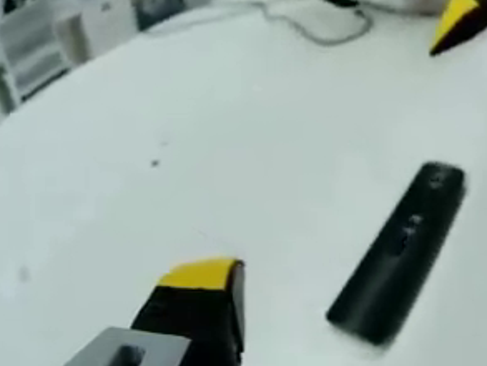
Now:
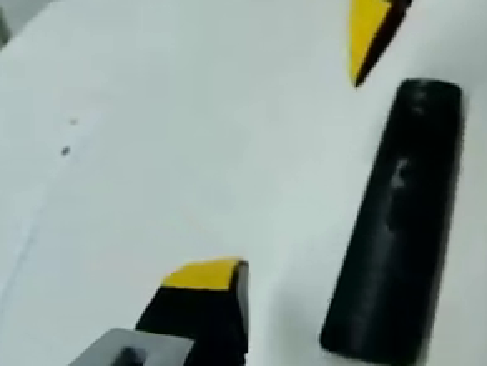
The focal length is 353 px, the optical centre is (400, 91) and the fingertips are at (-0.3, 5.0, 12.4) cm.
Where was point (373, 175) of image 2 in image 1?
[388, 222]
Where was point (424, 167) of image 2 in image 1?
[428, 221]
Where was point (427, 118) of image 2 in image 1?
[438, 189]
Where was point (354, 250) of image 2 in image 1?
[366, 266]
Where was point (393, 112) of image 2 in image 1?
[413, 183]
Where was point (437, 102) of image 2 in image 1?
[447, 179]
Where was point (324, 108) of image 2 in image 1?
[365, 170]
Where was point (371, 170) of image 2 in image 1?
[387, 219]
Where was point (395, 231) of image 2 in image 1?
[398, 257]
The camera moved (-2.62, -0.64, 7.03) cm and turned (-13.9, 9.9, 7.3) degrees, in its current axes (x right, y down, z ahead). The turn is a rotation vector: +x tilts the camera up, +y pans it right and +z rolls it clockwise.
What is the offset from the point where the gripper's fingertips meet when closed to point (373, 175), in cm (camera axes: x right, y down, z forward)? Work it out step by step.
Same point in image 1: (388, 222)
Lens distortion: too large to triangulate
Depth ≈ 16.5 cm
Right of the camera = (x − centre x) × depth / focal length = (373 − 400) × 16.5 / 353 = -1.3 cm
Down from the camera = (y − centre y) × depth / focal length = (175 − 91) × 16.5 / 353 = 3.9 cm
From the fingertips = (right, down, depth) − fingertips = (-1.3, 3.9, 16.5) − (-0.3, 5.0, 12.4) = (-1.0, -1.1, 4.1) cm
Would closing now pinch that exact spot? no
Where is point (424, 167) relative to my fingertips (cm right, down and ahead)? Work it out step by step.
Same point in image 1: (428, 221)
Lens distortion: small
Corrected for the turn = (428, 221) rotated by (13.9, -9.9, -7.3) degrees = (377, 129)
Disparity in x = 377 − 424 = -47 px
Pixels from centre = 377 − 400 = -23 px
Depth = (focal length × move right − pixels from centre × move ahead) / disparity = (353 × (-2.62) − (-23) × 7.03) / (-47) = (-924.86 − (-161.69)) / (-47) = -763.17 / (-47) = 16.2 cm
Right of the camera = (x − centre x) × depth / focal length = (424 − 400) × 16.2 / 353 = 1.1 cm
Down from the camera = (y − centre y) × depth / focal length = (167 − 91) × 16.2 / 353 = 3.5 cm
From the fingertips = (right, down, depth) − fingertips = (1.1, 3.5, 16.2) − (-0.3, 5.0, 12.4) = (1.4, -1.5, 3.8) cm
Would closing now pinch that exact spot? no
